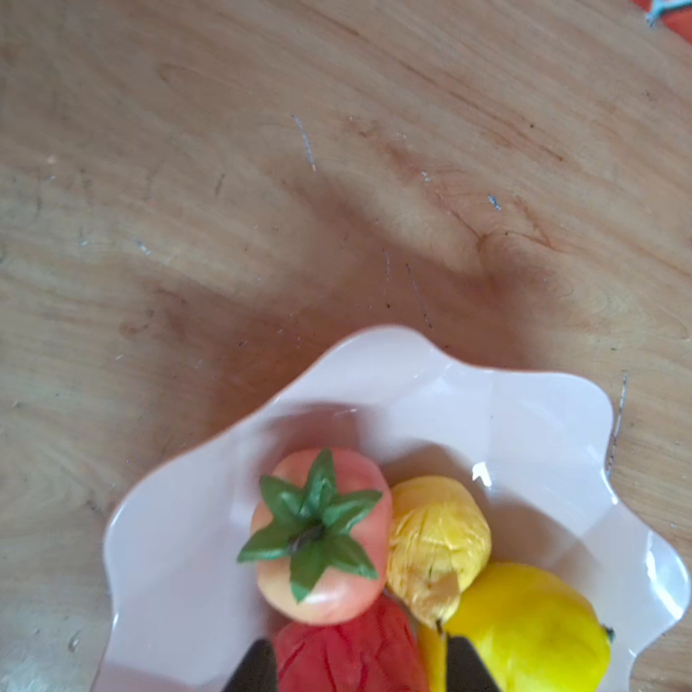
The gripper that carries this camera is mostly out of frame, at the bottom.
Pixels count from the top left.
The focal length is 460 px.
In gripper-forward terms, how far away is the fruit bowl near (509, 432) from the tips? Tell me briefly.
11.9 centimetres.
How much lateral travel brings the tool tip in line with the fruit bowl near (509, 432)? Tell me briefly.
Close to 7.1 centimetres to the right.
